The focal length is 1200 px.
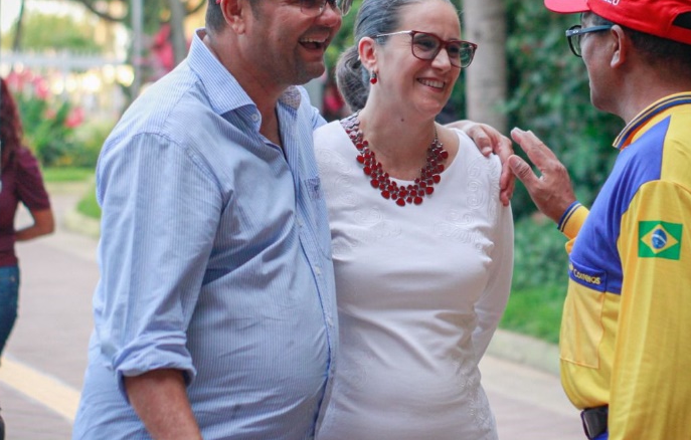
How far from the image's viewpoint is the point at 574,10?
2.48 m

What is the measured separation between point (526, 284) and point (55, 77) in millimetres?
40592

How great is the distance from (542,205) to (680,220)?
3.25 ft

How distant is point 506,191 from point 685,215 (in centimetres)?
105

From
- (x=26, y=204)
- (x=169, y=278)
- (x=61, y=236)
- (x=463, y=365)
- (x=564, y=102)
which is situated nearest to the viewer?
(x=169, y=278)

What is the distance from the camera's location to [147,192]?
82.3 inches

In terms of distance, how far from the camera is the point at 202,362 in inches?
85.6

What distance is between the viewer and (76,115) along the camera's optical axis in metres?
27.5

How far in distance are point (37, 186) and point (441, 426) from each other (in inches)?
153

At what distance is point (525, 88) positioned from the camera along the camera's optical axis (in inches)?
444

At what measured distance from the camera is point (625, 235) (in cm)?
212

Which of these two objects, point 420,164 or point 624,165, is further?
point 420,164

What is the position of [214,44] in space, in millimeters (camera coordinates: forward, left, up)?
(2378, 259, 348)

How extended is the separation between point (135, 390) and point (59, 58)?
172 ft

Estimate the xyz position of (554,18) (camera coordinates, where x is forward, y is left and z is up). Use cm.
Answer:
(1077, -190, 183)

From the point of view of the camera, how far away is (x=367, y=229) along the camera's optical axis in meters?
2.86

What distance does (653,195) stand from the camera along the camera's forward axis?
208 centimetres

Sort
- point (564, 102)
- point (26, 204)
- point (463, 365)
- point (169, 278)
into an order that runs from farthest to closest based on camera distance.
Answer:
point (564, 102), point (26, 204), point (463, 365), point (169, 278)

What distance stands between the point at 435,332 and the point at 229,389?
0.78 meters

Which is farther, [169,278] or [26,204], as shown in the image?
[26,204]

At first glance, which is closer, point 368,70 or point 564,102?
point 368,70

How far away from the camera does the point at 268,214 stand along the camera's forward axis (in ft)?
7.40

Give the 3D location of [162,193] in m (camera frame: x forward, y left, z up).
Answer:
(2.09, 0.32, 0.05)
